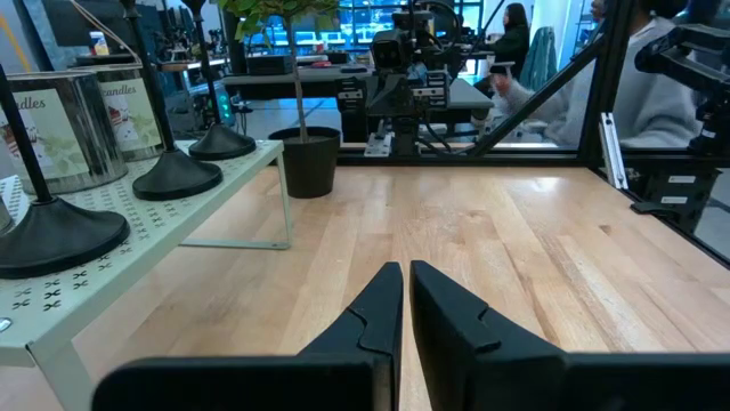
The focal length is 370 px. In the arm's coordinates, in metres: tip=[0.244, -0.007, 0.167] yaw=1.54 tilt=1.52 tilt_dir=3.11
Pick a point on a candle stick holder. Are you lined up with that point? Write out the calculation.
Candle stick holder: at (64, 234)
Going straight down, the gripper lands: below the image
Error right in the image ≈ -0.181 m
Error up in the image ≈ 0.088 m
Image right, in the arm's axes = (cos(yaw), sin(yaw)) = (cos(1.54), sin(1.54)) = (0.031, 1.000)
Image up, in the arm's axes = (-sin(yaw), cos(yaw)) = (-1.000, 0.031)
Move = error right * image right + error up * image up = -0.181 * (0.031, 1.000) + 0.088 * (-1.000, 0.031) = (-0.094, -0.178) m
New position = tip + move = (0.244, -0.007) + (-0.094, -0.178) = (0.150, -0.185) m
Distance to move = sqrt((-0.094)^2 + (-0.178)^2) = 0.201 m
Lined up (within 0.02 m)? 0.201 >= 0.02, so no
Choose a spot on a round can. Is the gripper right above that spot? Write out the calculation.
Round can: at (59, 101)
Going straight down, the gripper lands: below the image
Error right in the image ≈ -0.249 m
Error up in the image ≈ 0.196 m
Image right, in the arm's axes = (cos(yaw), sin(yaw)) = (cos(1.54), sin(1.54)) = (0.031, 1.000)
Image up, in the arm's axes = (-sin(yaw), cos(yaw)) = (-1.000, 0.031)
Move = error right * image right + error up * image up = -0.249 * (0.031, 1.000) + 0.196 * (-1.000, 0.031) = (-0.204, -0.243) m
New position = tip + move = (0.244, -0.007) + (-0.204, -0.243) = (0.040, -0.250) m
Distance to move = sqrt((-0.204)^2 + (-0.243)^2) = 0.317 m
Lined up (within 0.02 m)? 0.317 >= 0.02, so no
